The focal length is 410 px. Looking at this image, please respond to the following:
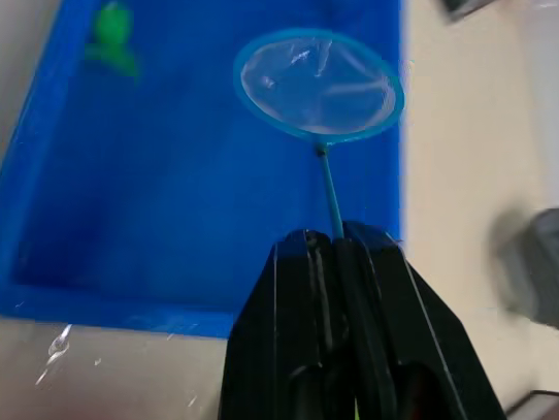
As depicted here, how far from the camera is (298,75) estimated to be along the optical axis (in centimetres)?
19.0

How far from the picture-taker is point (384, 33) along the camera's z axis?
27.3cm

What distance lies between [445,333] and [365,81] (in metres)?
0.157

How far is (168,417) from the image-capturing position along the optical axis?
0.633 feet

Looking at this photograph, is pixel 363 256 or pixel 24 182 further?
pixel 24 182

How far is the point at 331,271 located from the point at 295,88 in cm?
13.4

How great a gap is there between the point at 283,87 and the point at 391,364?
0.500ft

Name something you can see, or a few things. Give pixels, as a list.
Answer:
- net [318,88]

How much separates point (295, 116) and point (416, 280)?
12.3cm

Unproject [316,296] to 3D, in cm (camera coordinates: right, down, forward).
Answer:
(0.6, 1.4, 6.5)

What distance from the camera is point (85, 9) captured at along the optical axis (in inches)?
6.04

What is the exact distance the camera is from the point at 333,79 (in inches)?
7.54

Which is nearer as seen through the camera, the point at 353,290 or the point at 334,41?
the point at 353,290

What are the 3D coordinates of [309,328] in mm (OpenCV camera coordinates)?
(4, 17, 59)

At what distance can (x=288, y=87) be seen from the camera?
7.34 inches

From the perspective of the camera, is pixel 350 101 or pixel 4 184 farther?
pixel 350 101

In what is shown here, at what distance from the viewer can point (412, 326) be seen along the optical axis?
0.192 feet

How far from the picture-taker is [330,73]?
192 millimetres
